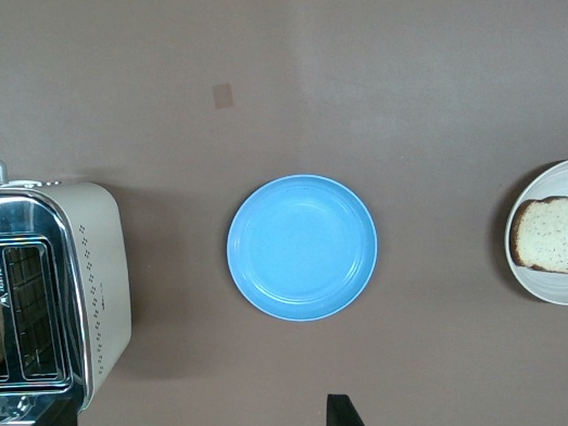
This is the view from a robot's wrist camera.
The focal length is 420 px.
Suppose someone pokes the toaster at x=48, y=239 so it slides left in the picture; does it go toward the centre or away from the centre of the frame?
Away from the centre.
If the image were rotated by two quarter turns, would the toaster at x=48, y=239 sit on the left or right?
Right.
